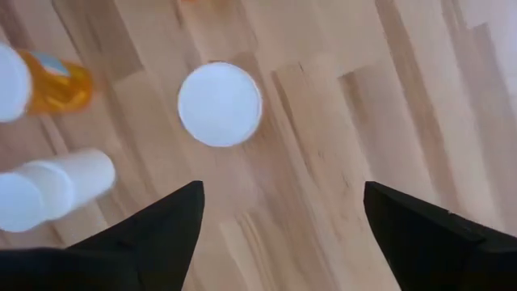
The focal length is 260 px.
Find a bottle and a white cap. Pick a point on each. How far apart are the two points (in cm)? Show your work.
Bottle: at (45, 83), depth ≈ 15.7 cm
White cap: at (220, 99), depth ≈ 13.8 cm
Offset in the image plane ≈ 11.0 cm
Depth offset = 15.7 - 13.8 = 1.9 cm
Distance = √(offset in the image plane² + depth offset²) = √(11.0² + 1.9²) = 11.2 cm
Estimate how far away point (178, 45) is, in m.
0.197
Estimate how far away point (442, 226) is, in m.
0.067
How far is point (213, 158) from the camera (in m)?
0.212
